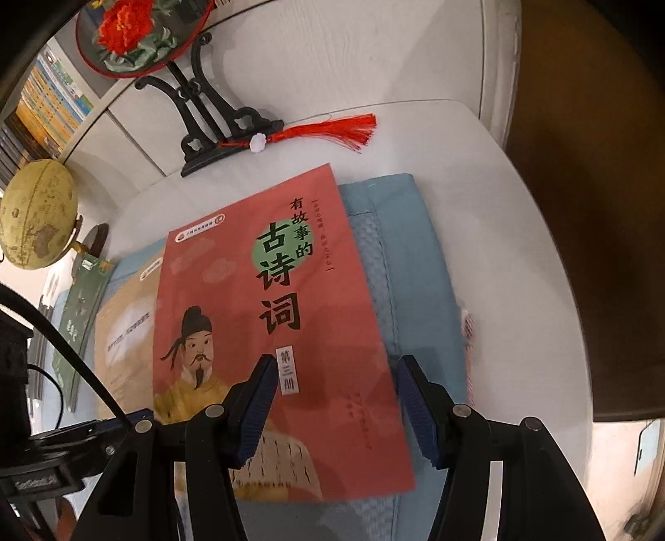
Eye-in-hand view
depth margin the spot at (380,207) over the blue mat located at (415,266): 2cm
3D dist the blue mat located at (415,266) to the spot at (492,243): 6cm
distance between the spot at (325,369) and the spot at (380,207): 12cm
